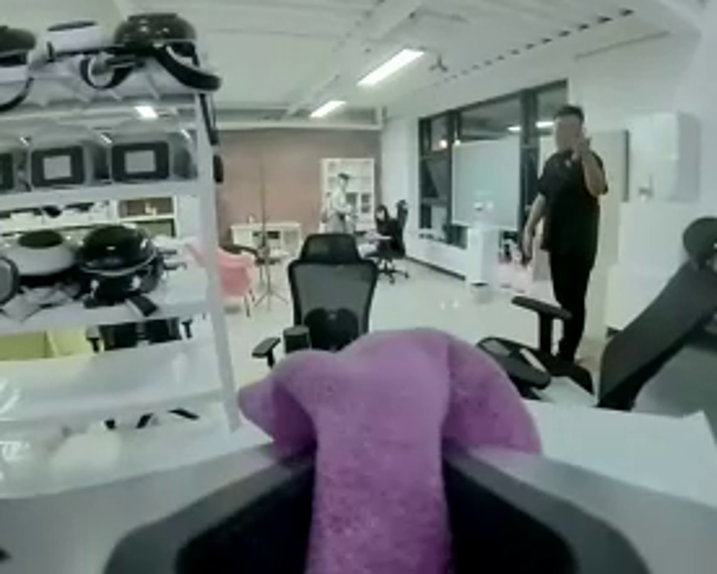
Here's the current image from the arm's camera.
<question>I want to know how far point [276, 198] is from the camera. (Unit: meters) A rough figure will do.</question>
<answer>5.73 meters or so.</answer>
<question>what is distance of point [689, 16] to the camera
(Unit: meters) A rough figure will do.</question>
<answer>I'd say 1.86 meters.</answer>
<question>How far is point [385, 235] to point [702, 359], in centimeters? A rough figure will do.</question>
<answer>~406 centimeters</answer>
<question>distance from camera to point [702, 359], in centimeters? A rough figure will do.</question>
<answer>207 centimeters or so.</answer>
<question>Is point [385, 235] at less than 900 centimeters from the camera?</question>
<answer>yes</answer>
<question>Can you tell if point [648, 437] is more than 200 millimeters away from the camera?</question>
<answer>yes</answer>
